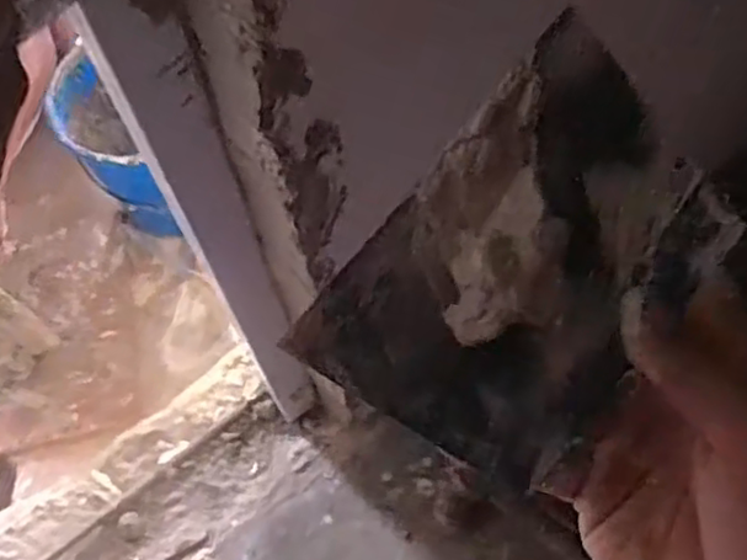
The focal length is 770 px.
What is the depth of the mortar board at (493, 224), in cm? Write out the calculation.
Edge pixels: (599, 37), (313, 370)
Real size ≈ 14.3 cm
Apparent size = √((599 − 313)² + (370 − 37)²) = 439 px
Depth = focal length × real size ÷ apparent size = 770 × 14.3 ÷ 439 = 25.1 cm
